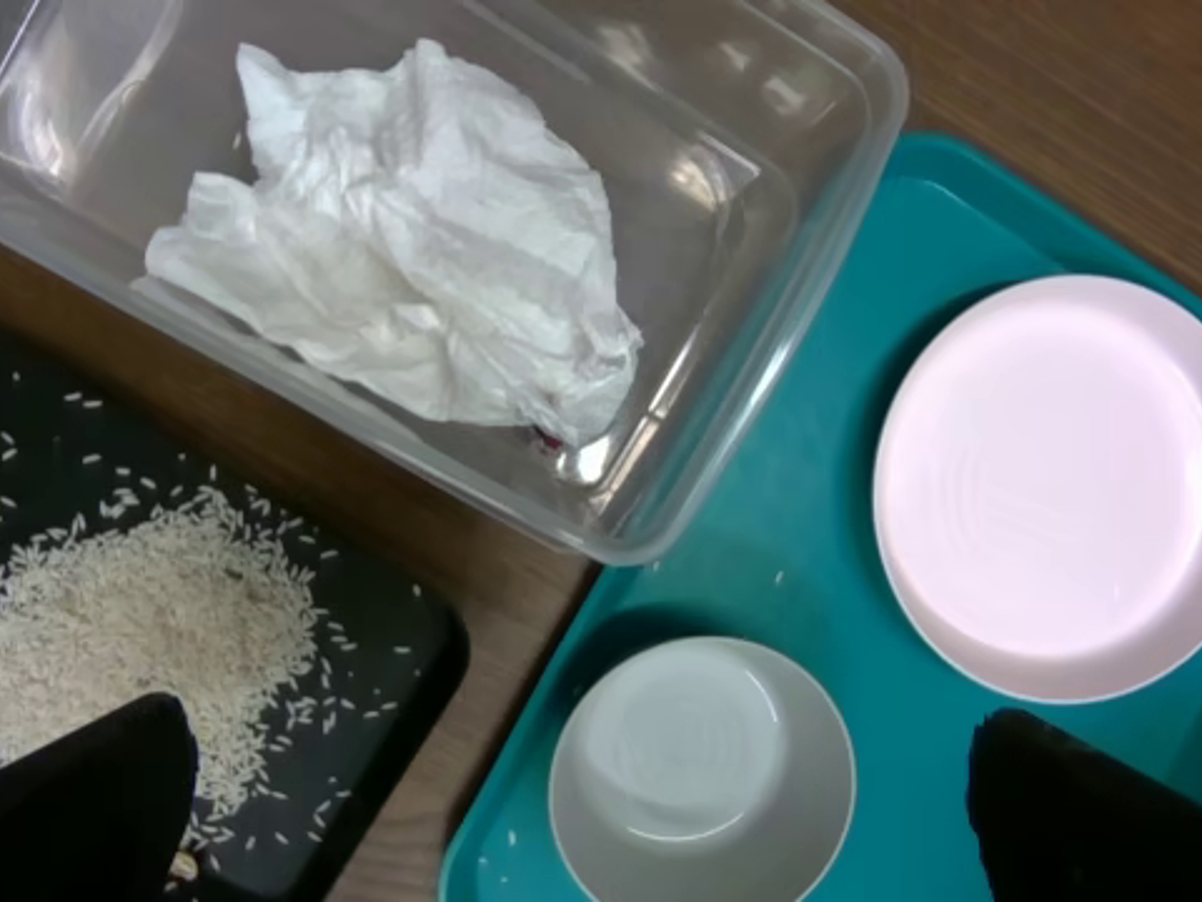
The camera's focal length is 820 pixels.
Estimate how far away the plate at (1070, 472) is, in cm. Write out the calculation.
True size ~ 19.1 cm
Edges: (1073, 276), (1073, 700)
Size in the image = 700 - 276 = 424 px
Depth = focal length * true size / size in the image = 820 * 19.1 / 424 = 36.9 cm
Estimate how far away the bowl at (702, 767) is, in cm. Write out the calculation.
True size ~ 12.2 cm
Edges: (552, 769), (852, 769)
Size in the image = 852 - 552 = 300 px
Depth = focal length * true size / size in the image = 820 * 12.2 / 300 = 33.3 cm
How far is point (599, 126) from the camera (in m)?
0.345
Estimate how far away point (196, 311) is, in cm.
29.6
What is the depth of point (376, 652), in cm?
34.4
